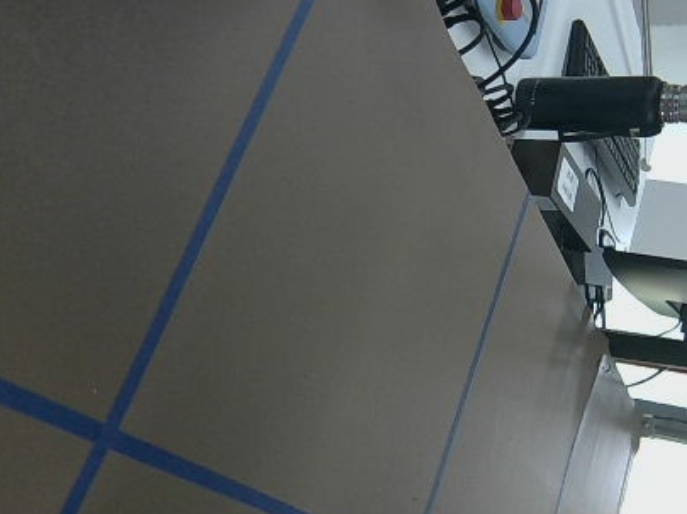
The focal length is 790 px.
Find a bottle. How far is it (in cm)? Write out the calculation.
Position in the image: (572, 106)
Endpoints: (605, 77), (605, 136)
Apparent size = 136 - 77 = 59 px
Physical size ~ 7.5 cm
Depth = focal length * physical size / apparent size = 790 * 7.5 / 59 = 100.4 cm
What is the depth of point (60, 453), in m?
0.369
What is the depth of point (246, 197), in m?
0.463
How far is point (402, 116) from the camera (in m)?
0.607
